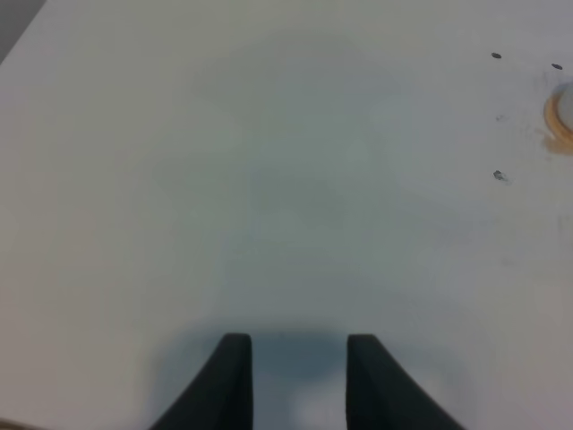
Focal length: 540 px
Depth comparison of the spot at (67, 233) and the spot at (509, 91): the farther is the spot at (509, 91).
Looking through the camera, the spot at (276, 175) is about 40.2 centimetres away.
The camera depth at the spot at (230, 63) is 46.5 centimetres.
The estimated depth of the spot at (272, 26) from the camera is 49.4 centimetres.
